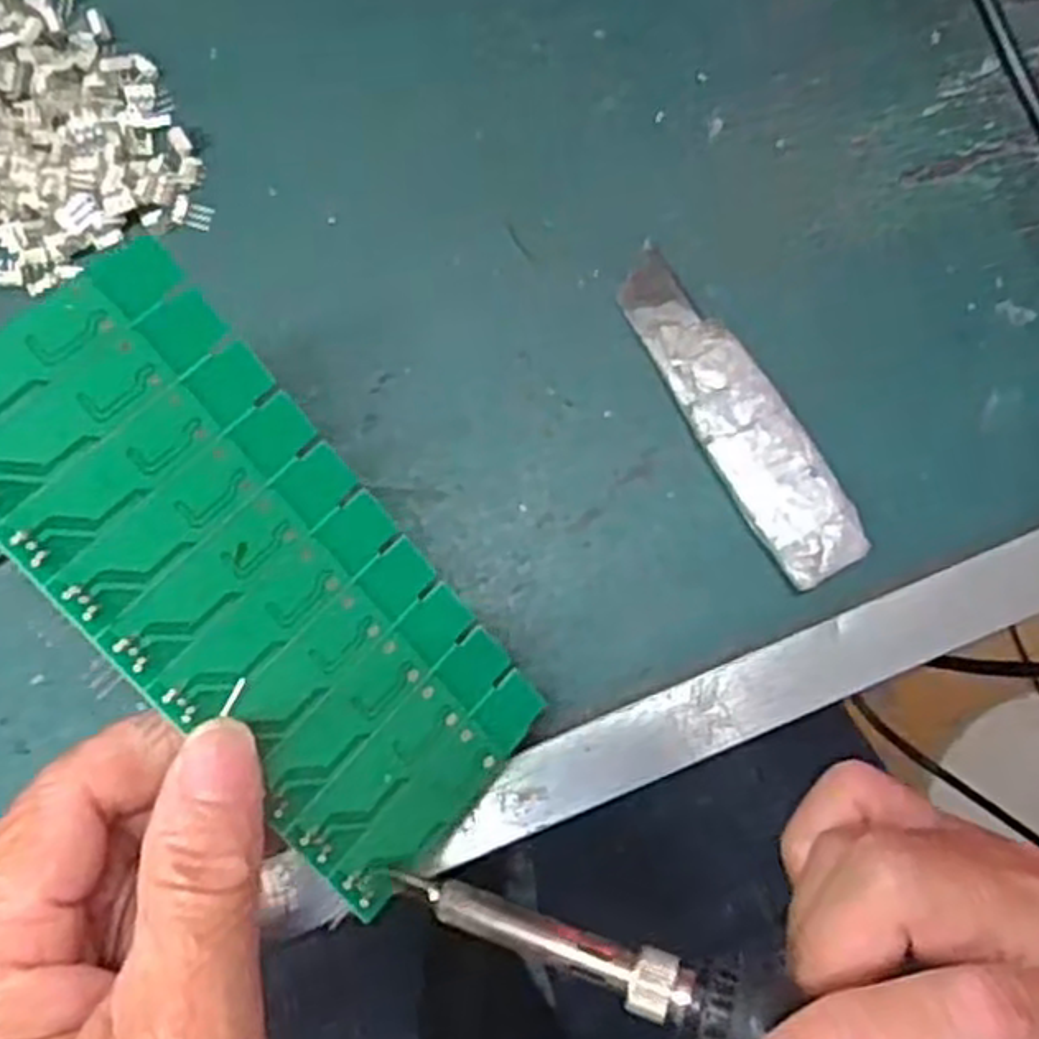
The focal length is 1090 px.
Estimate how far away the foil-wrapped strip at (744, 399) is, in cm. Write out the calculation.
Endpoints: (639, 259), (839, 573)
Actual size ≈ 9.9 cm
Size in pixels = √((839 − 639)² + (573 − 259)²) = 372 px
Depth = focal length × actual size / size in pixels = 1090 × 9.9 / 372 = 29.0 cm
